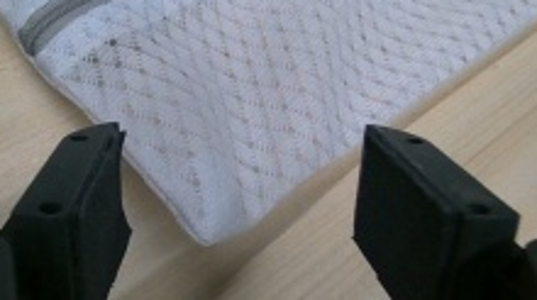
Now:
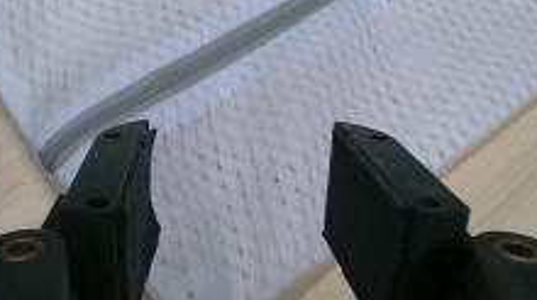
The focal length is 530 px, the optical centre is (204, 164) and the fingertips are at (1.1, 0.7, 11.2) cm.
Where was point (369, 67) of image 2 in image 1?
out of view
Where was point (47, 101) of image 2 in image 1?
out of view
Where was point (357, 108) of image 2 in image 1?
out of view
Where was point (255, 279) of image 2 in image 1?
[268, 173]
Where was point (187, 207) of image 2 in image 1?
[191, 91]
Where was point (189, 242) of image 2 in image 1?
[193, 128]
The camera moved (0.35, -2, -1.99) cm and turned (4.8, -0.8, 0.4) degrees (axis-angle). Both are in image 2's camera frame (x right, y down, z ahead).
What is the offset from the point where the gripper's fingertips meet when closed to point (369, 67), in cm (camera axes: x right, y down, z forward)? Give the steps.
In image 1: out of view, so can't triangulate
Estimated depth ~ 20.2 cm
Right of the camera = (x - centre x) * depth / focal length = (369 - 204) * 20.2 / 530 = 6.3 cm
Down from the camera = (y - centre y) * depth / focal length = (67 - 164) * 20.2 / 530 = -3.7 cm
From the fingertips = (right, down, depth) - fingertips = (6.3, -3.7, 20.2) - (1.1, 0.7, 11.2) = (5.2, -4.4, 9.0) cm
Between the fingers? no
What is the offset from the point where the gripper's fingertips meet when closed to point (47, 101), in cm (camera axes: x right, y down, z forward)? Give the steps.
In image 1: out of view, so can't triangulate
Estimated depth ~ 18.2 cm
Right of the camera = (x - centre x) * depth / focal length = (47 - 204) * 18.2 / 530 = -5.4 cm
Down from the camera = (y - centre y) * depth / focal length = (101 - 164) * 18.2 / 530 = -2.2 cm
From the fingertips = (right, down, depth) - fingertips = (-5.4, -2.2, 18.2) - (1.1, 0.7, 11.2) = (-6.5, -2.9, 7.0) cm
Between the fingers? no
